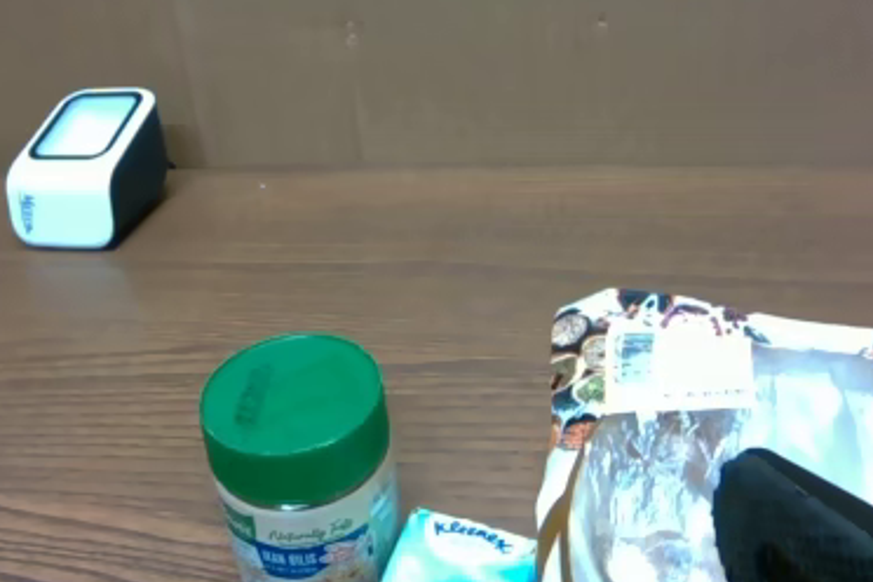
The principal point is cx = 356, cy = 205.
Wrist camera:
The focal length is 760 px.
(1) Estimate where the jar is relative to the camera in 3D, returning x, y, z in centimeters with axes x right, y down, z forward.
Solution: -2.0, 8.6, 24.6
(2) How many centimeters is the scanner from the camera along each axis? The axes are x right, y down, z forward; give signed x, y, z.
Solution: -19.7, -2.6, 55.3
